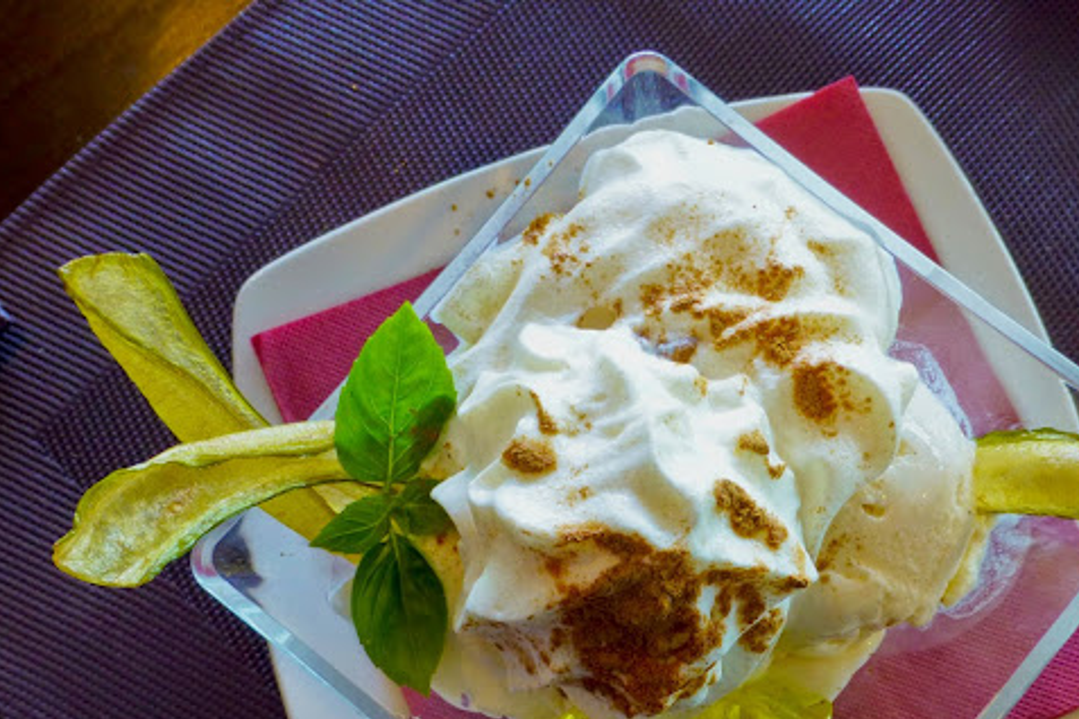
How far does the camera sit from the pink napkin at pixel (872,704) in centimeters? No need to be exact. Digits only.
46
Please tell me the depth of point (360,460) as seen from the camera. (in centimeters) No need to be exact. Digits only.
41
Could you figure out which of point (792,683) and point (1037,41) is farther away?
point (1037,41)
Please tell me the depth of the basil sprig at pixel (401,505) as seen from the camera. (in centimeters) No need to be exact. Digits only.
42
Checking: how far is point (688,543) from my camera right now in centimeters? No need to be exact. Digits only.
39
